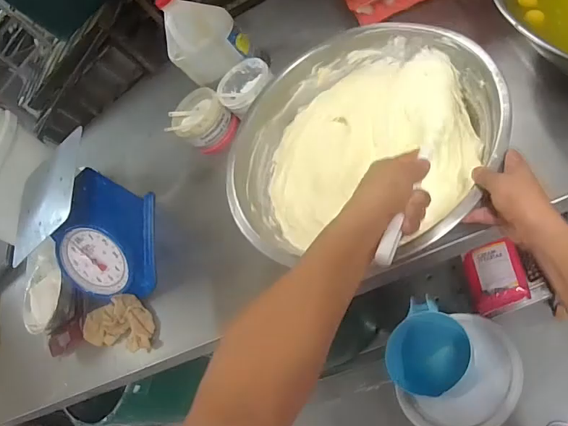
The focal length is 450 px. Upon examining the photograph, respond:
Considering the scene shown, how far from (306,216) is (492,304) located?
0.72 meters

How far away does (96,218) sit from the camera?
838 millimetres

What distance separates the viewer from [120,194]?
91.9 cm

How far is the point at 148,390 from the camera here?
980mm

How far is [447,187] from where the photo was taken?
55.1cm

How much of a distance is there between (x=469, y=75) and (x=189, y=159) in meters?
0.63

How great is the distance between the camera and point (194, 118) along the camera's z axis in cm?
92.9

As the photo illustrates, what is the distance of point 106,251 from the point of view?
85.4 cm

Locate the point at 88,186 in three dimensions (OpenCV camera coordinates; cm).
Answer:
(-39.9, -6.2, 84.1)

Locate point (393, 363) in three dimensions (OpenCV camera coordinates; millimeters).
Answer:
(206, 288, 801)

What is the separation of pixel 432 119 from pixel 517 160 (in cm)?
15.6

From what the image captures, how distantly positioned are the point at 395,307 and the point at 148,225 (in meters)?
0.74

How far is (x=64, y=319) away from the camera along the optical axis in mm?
976

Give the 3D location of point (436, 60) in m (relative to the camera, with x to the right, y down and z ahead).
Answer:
(0.218, -0.236, 0.612)

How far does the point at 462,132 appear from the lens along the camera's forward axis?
57.2 cm

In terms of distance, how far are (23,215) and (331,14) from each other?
0.80m

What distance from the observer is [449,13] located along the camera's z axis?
0.80 metres
